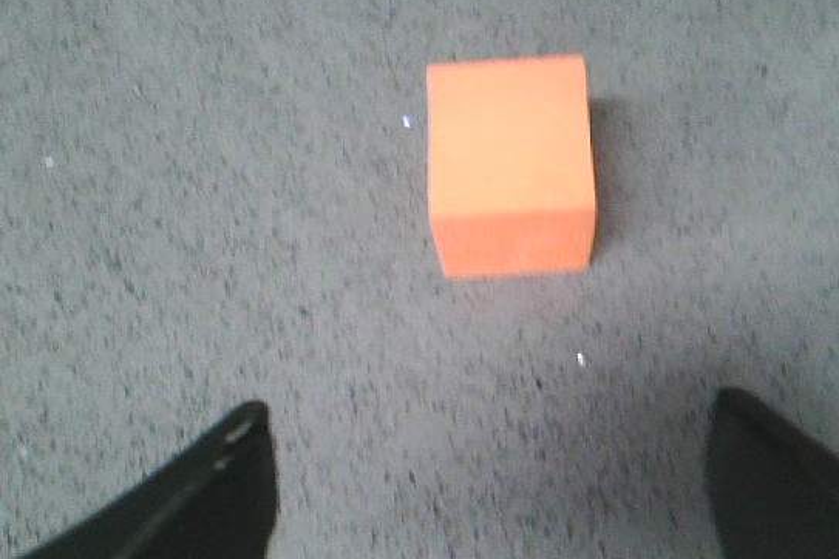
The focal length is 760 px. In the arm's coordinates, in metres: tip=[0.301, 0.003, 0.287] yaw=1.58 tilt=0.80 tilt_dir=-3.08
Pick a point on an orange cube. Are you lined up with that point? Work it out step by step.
Orange cube: at (513, 201)
Spot straight below the gripper: (536, 541)
Error right in the picture ≈ -0.003 m
Error up in the picture ≈ 0.106 m
Picture right, in the arm's axes = (cos(yaw), sin(yaw)) = (cos(1.58), sin(1.58)) = (-0.009, 1.000)
Picture up, in the arm's axes = (-sin(yaw), cos(yaw)) = (-1.000, -0.009)
Move = error right × picture right + error up × picture up = -0.003 × (-0.009, 1.000) + 0.106 × (-1.000, -0.009) = (-0.106, -0.004) m
Target = tip + move = (0.301, 0.003) + (-0.106, -0.004) = (0.195, -0.001) m
Distance to move = √((-0.106)² + (-0.004)²) = 0.106 m
Lined up (within 0.02 m)? 0.106 ≥ 0.02, so no
